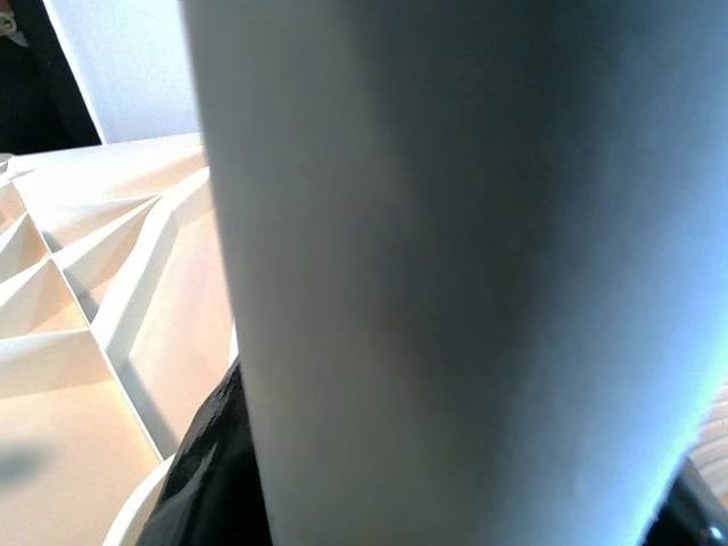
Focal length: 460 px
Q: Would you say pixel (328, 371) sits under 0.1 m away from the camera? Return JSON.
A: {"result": true}
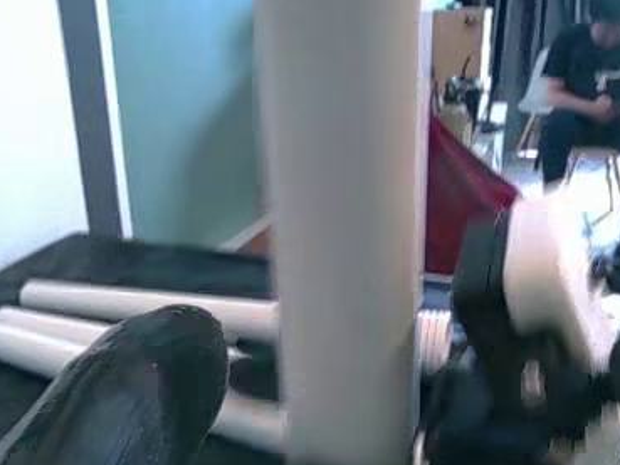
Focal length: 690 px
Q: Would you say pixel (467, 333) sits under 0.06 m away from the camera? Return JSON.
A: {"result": false}
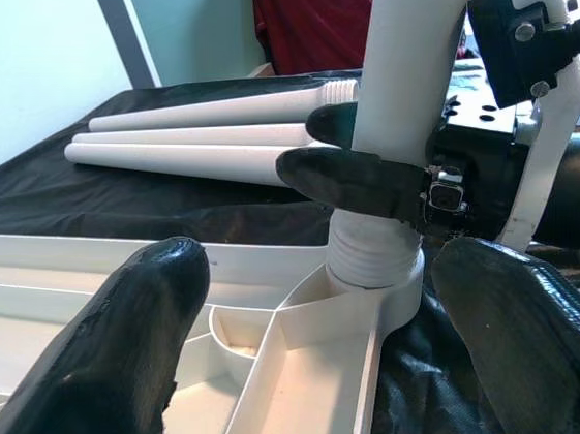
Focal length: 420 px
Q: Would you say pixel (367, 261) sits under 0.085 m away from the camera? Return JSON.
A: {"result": false}
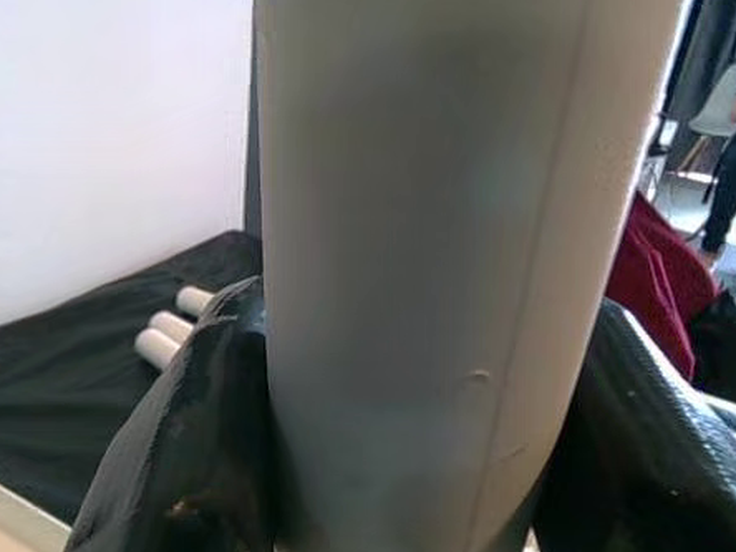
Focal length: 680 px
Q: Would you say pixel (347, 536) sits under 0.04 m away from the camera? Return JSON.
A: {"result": false}
